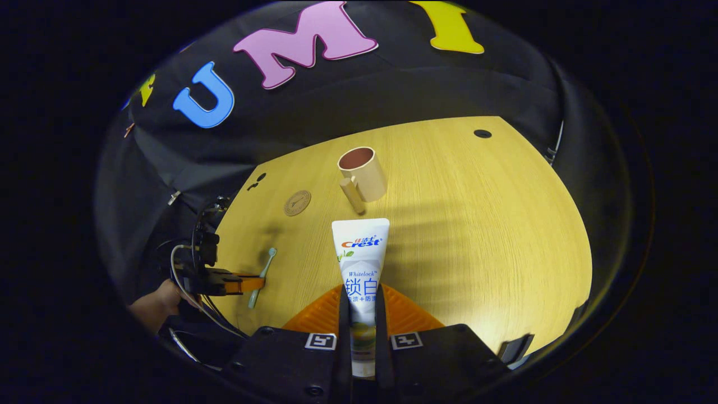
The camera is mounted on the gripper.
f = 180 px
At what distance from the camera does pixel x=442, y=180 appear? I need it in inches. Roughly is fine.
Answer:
11 in.
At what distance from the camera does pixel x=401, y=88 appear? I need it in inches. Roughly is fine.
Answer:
16 in.
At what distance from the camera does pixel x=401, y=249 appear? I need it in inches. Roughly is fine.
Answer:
9 in.
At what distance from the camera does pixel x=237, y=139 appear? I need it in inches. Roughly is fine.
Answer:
21 in.
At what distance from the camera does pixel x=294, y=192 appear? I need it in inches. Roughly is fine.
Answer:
17 in.
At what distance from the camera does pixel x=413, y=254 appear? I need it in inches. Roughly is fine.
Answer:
9 in.
